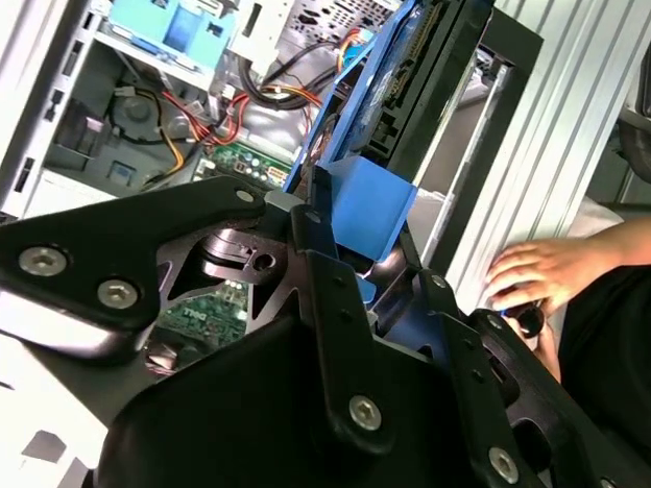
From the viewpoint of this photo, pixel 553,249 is 57.1cm away.
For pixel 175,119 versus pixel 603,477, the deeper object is pixel 175,119.
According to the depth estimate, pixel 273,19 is 32.9cm from the camera.
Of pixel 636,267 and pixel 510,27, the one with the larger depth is pixel 636,267.
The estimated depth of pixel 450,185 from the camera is 38.1cm.
